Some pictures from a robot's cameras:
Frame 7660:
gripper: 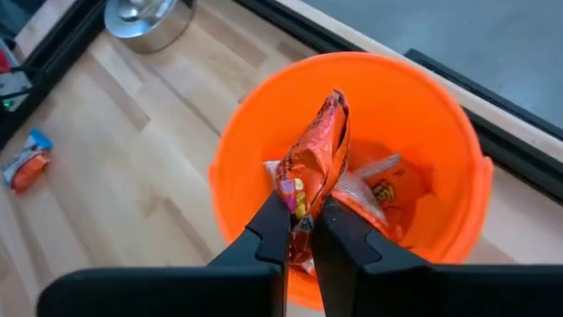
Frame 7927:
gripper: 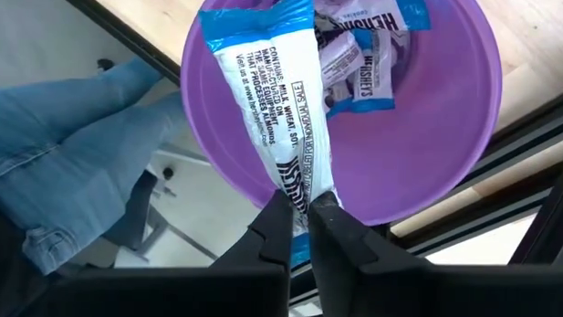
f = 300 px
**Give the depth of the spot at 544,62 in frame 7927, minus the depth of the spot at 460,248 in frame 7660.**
58 millimetres

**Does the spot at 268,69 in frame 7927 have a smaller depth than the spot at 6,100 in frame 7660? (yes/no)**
yes

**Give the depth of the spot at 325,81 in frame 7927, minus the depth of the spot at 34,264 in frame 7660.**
-188 millimetres

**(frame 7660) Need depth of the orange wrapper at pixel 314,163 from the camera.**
95 millimetres

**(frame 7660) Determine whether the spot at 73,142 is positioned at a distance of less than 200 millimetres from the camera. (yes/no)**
no

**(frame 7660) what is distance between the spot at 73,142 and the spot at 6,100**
143 millimetres

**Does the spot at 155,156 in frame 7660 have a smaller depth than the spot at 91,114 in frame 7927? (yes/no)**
yes

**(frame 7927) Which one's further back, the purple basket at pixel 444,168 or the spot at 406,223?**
the spot at 406,223

